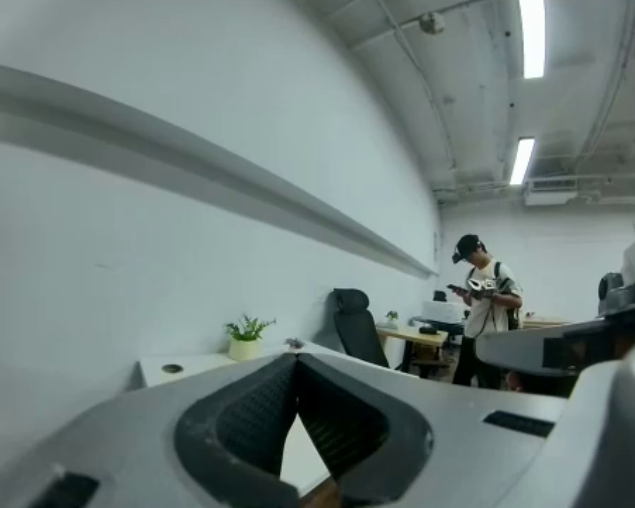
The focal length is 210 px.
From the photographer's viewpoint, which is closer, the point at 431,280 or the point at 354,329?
the point at 354,329

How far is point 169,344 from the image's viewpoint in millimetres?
598

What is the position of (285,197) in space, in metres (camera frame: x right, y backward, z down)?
(-0.158, -1.021, -0.280)

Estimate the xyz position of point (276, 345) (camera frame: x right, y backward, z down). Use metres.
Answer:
(-0.192, -0.974, 0.447)

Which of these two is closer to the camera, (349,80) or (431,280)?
(349,80)

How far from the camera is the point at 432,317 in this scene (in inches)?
108.05

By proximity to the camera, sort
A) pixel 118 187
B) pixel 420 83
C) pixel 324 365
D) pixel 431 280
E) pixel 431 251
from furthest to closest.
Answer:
pixel 431 280 > pixel 431 251 > pixel 420 83 > pixel 118 187 > pixel 324 365

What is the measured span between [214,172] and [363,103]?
1442 mm

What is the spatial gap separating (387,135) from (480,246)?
1326mm

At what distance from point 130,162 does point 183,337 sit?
622 millimetres

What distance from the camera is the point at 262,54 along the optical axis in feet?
2.317

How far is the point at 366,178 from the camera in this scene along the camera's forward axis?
1441 millimetres

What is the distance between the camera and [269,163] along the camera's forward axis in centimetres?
75.5

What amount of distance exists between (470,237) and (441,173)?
2555mm

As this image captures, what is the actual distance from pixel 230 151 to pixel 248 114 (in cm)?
18.3

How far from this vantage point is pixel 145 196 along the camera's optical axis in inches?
21.30

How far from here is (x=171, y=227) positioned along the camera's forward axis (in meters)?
0.614

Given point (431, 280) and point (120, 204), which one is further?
point (431, 280)

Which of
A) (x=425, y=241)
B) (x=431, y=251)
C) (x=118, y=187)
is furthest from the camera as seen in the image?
(x=431, y=251)

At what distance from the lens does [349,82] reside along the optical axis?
1.354 m

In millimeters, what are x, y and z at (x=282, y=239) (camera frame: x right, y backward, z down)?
(-172, -1027, -69)

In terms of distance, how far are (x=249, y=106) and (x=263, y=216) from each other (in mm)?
464

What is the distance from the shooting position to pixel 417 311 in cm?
337.8
